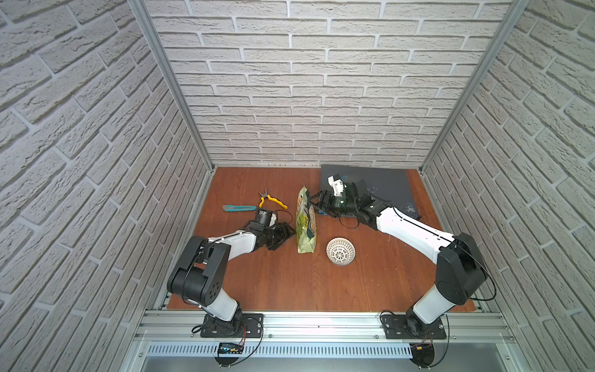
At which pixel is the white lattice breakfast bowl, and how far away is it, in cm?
(340, 251), 91.5 cm
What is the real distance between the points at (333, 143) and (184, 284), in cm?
91.3
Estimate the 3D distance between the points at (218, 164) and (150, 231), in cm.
55.7
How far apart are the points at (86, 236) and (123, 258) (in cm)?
14.8
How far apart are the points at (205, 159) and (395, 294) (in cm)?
108.7
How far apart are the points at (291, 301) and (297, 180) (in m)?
0.59
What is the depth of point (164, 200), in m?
0.87
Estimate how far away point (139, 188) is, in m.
0.74
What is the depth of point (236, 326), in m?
0.67
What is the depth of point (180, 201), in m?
0.99
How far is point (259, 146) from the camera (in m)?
1.17
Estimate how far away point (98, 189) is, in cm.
58.6
